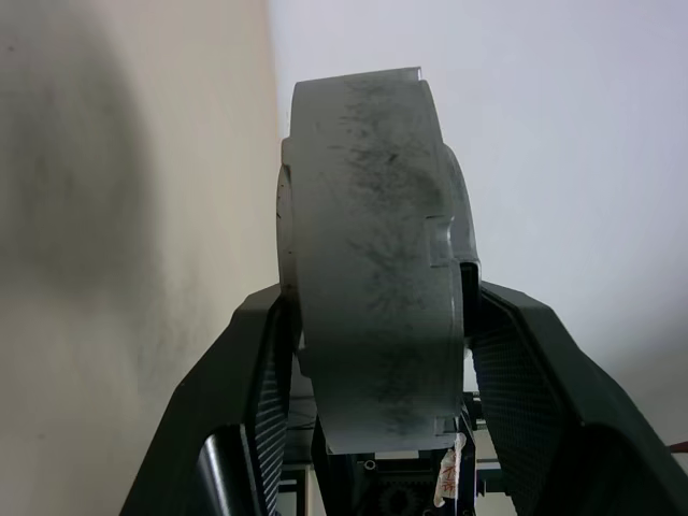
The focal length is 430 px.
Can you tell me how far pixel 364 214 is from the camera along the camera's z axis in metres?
0.079

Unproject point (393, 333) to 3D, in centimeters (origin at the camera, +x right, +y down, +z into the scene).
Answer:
(0.9, 1.3, 7.8)

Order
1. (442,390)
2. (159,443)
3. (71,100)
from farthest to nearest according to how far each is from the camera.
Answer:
1. (71,100)
2. (442,390)
3. (159,443)

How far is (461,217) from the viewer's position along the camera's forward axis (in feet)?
0.265

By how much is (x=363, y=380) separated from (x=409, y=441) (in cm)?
2.4

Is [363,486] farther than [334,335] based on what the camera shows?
Yes

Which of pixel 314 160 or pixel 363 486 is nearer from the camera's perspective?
pixel 314 160

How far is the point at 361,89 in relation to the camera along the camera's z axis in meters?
0.098

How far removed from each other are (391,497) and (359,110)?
15.0cm

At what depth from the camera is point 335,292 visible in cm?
7.7

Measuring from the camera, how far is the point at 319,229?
3.12 inches

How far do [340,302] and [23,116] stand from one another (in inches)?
4.45

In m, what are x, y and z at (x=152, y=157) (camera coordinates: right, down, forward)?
(-0.093, -0.050, 0.203)

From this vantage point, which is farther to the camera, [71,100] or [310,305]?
[71,100]

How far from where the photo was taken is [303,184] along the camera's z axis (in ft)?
0.275

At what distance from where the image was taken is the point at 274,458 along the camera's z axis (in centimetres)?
7.6

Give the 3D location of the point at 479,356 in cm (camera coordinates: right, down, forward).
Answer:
(3.0, 2.1, 9.4)

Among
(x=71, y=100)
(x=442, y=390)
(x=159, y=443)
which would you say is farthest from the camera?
(x=71, y=100)

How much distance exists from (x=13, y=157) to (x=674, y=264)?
105.0 centimetres

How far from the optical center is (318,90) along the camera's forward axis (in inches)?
3.89

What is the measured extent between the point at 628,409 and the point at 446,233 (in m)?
0.039

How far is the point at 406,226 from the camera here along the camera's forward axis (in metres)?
0.078

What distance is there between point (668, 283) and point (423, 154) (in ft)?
3.345
